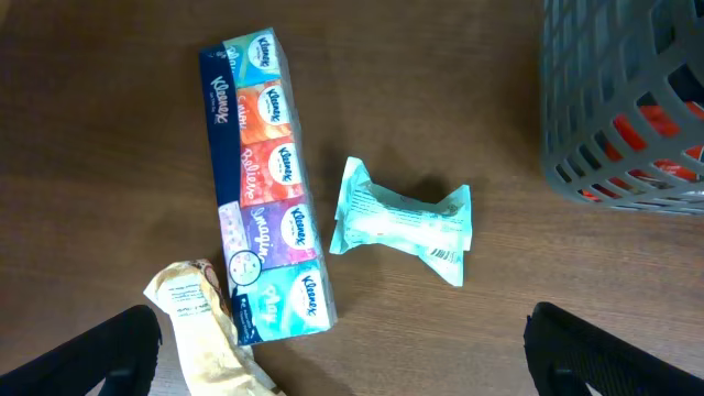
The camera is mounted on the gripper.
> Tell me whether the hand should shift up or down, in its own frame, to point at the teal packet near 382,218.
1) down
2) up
1
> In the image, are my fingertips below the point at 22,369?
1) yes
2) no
2
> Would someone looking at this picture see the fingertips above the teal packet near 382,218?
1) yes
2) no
2
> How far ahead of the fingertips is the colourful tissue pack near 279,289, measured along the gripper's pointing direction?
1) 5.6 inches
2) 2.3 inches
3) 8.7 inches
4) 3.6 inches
1
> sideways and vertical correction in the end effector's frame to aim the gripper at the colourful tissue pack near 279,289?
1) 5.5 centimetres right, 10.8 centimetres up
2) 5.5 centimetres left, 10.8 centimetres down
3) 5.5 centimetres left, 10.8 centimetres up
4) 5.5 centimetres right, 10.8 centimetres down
2
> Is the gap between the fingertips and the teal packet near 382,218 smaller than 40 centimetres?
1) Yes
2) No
1
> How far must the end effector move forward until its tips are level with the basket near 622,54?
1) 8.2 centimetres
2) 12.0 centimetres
2
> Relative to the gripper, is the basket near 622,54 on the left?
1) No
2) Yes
1
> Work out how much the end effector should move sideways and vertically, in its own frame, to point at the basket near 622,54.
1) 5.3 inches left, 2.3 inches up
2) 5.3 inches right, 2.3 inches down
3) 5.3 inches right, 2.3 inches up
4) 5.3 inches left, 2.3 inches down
3
